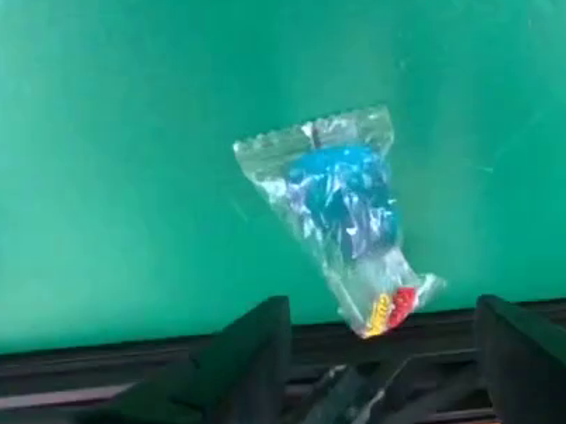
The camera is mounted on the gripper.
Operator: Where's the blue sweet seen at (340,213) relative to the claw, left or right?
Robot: Left
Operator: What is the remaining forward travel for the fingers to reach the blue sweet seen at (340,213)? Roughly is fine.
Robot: 1 in
